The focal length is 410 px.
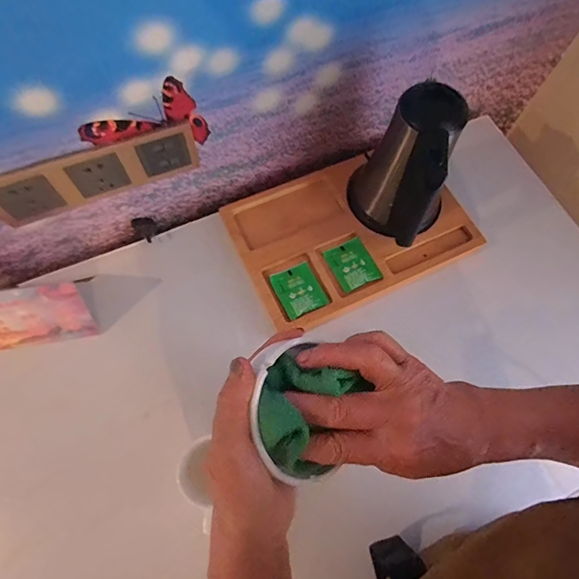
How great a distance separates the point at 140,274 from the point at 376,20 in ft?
1.441

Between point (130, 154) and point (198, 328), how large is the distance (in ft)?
0.791

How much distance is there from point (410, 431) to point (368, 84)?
47.8cm

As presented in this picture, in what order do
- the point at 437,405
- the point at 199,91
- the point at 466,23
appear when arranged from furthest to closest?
1. the point at 466,23
2. the point at 199,91
3. the point at 437,405

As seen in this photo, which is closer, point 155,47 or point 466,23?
point 155,47

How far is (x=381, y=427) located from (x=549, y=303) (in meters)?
0.468

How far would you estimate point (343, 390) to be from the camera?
0.856 feet

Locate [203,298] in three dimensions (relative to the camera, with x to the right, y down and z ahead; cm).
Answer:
(-12.2, 1.3, 58.6)

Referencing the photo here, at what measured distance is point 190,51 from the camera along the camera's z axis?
0.411m

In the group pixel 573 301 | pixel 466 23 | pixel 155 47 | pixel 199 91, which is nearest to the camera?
pixel 155 47

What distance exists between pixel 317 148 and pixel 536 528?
53.6 cm

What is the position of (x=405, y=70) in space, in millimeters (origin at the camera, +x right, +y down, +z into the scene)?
(161, -302, 558)

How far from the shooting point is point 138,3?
351 millimetres

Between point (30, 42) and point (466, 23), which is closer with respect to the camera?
point (30, 42)

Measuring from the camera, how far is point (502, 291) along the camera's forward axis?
595mm

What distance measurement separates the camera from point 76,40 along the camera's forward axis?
361 millimetres

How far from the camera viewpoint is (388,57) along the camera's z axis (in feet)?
1.712

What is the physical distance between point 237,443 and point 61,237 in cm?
44.3

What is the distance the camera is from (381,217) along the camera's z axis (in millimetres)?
578

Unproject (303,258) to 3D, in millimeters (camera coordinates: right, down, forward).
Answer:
(21, -44, 586)

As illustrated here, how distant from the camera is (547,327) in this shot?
0.574 meters

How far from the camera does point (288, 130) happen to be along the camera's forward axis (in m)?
0.569

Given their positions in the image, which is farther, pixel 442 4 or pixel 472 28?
pixel 472 28
